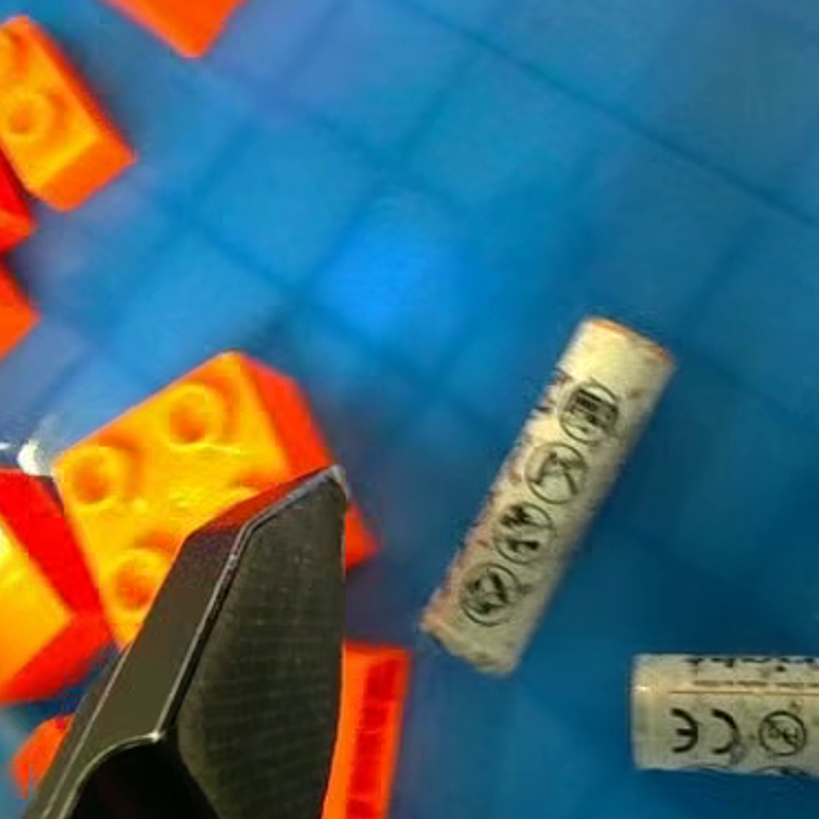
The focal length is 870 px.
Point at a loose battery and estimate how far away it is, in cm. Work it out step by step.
Pixel: (549, 492)
Edges: (460, 657), (634, 334)
Apparent size = sqrt((634 - 460)^2 + (657 - 334)^2) = 367 px
True size: about 5.0 cm
Depth = focal length * true size / apparent size = 870 * 5.0 / 367 = 11.9 cm
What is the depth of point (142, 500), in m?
0.113
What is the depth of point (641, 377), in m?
0.120
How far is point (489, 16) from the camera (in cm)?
14.0
